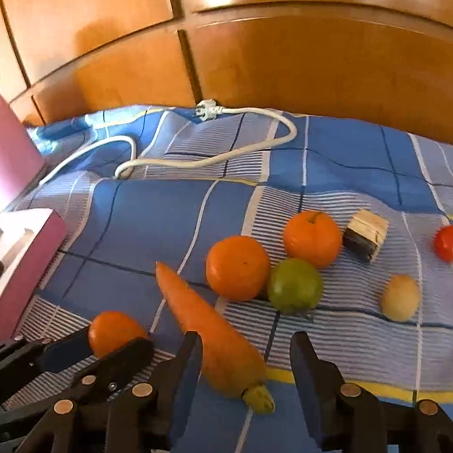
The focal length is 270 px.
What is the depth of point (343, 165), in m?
0.230
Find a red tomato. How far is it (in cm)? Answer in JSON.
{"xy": [450, 245], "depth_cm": 15.4}
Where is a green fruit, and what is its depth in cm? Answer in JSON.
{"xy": [294, 281], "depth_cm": 14.9}
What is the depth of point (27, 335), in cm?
16.7
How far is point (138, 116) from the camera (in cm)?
35.0
